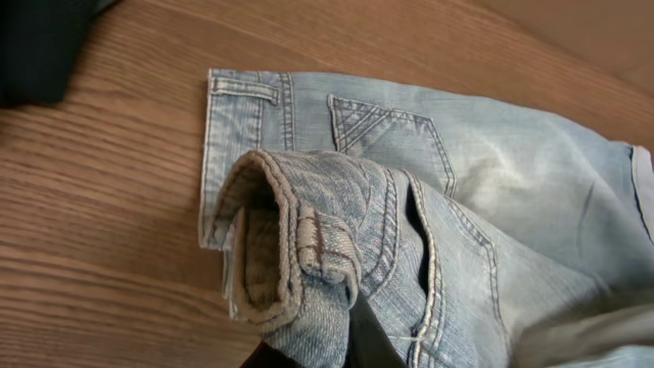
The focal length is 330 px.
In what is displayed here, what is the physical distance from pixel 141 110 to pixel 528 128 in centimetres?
36.3

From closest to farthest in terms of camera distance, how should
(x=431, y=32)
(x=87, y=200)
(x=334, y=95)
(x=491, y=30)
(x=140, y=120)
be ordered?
(x=87, y=200) < (x=140, y=120) < (x=334, y=95) < (x=431, y=32) < (x=491, y=30)

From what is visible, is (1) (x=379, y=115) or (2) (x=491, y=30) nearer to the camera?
(1) (x=379, y=115)

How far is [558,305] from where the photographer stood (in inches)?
11.93

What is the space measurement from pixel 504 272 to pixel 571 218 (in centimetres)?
12.1

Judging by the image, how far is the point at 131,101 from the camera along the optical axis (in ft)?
0.803

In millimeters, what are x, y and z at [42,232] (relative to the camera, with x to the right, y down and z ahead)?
(-182, 30, 209)

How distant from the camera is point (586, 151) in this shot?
1.194ft

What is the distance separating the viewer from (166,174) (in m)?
0.241

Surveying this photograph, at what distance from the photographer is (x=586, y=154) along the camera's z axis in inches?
14.28

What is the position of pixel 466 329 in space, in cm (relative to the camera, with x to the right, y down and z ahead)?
(10.6, 11.1, 25.3)

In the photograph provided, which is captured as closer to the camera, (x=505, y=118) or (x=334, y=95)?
(x=334, y=95)

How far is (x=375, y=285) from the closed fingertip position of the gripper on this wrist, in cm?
13.0

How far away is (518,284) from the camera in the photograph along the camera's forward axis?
292 millimetres

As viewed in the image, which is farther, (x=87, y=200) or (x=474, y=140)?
(x=474, y=140)

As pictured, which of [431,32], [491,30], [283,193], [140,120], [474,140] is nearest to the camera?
[283,193]

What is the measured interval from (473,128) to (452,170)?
55mm

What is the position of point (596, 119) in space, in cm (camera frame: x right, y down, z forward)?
(34.5, -8.5, 42.2)

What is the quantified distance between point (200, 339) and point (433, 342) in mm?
162

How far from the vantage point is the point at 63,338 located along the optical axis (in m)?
0.201

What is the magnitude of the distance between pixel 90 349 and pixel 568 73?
567 millimetres

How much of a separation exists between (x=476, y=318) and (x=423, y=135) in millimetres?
162

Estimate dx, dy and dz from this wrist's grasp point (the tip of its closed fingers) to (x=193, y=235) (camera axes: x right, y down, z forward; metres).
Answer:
(-0.096, 0.003, 0.142)

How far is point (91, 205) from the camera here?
221 millimetres

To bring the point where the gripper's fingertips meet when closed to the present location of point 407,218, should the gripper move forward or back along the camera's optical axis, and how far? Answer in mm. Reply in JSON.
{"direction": "forward", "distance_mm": 153}

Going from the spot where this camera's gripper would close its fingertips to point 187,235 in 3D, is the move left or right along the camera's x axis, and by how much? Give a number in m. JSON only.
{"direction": "left", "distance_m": 0.100}

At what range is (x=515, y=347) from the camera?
0.914 feet
